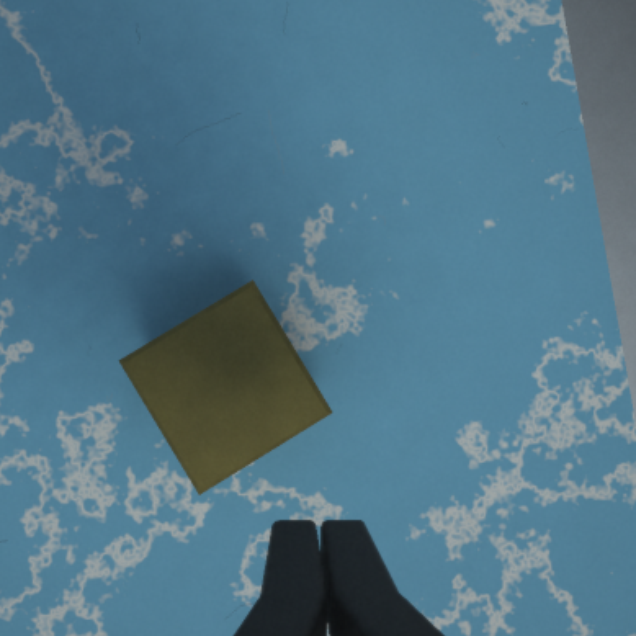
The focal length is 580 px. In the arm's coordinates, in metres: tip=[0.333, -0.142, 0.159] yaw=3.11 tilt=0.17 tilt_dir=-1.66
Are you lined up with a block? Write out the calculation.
Block: pixel (226, 386)
Going straight down, the gripper lands at: (286, 421)
Offset right in the picture ~ -0.019 m
Offset up in the picture ~ 0.019 m
Picture right, in the arm's axes = (cos(yaw), sin(yaw)) = (cos(3.11), sin(3.11)) = (-1.000, 0.032)
Picture up, in the arm's axes = (-sin(yaw), cos(yaw)) = (-0.032, -1.000)
Move = offset right * picture right + offset up * picture up = -0.019 * (-1.000, 0.032) + 0.019 * (-0.032, -1.000) = (0.018, -0.020) m
Target = tip + move = (0.333, -0.142) + (0.018, -0.020) = (0.351, -0.162) m
Distance to move = sqrt(0.018**2 + (-0.020)**2) = 0.027 m
Lined up (within 0.02 m)? 0.027 >= 0.02, so no
